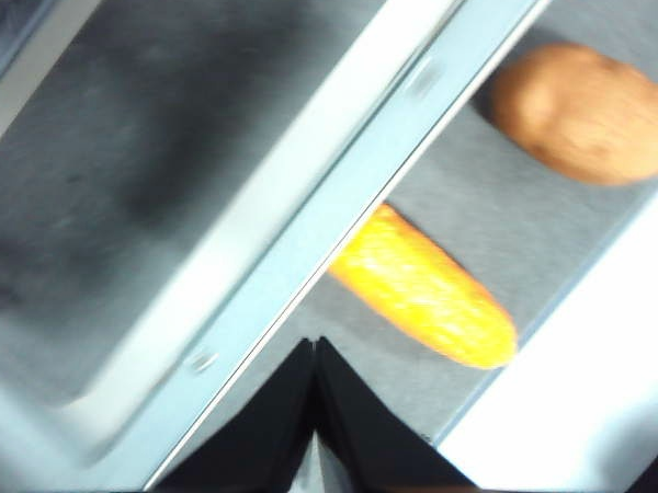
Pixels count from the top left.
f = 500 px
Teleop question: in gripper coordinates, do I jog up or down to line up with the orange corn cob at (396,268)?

down

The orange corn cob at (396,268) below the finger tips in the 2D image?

no

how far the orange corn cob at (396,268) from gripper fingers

0.121 m

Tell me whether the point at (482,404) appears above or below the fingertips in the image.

below

